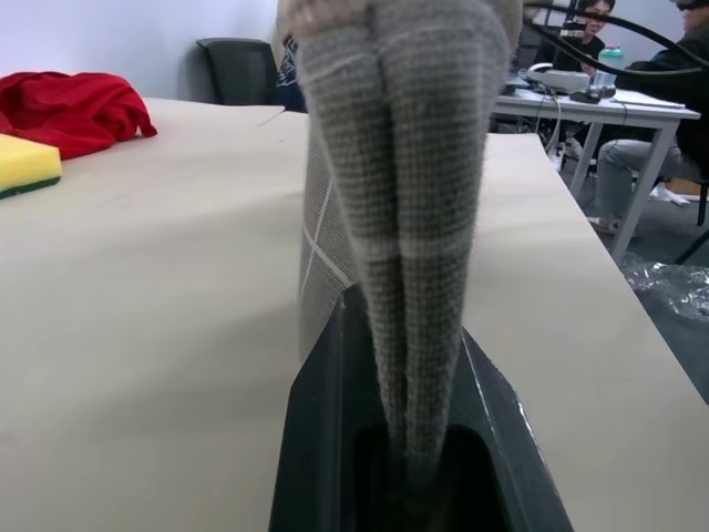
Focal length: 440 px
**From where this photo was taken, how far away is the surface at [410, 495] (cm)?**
6.1

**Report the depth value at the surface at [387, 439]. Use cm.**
6.0

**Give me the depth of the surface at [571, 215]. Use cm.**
39.1

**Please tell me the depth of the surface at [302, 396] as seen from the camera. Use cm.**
6.6

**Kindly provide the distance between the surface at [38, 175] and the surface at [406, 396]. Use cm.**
41.8

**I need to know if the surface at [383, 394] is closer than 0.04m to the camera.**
No

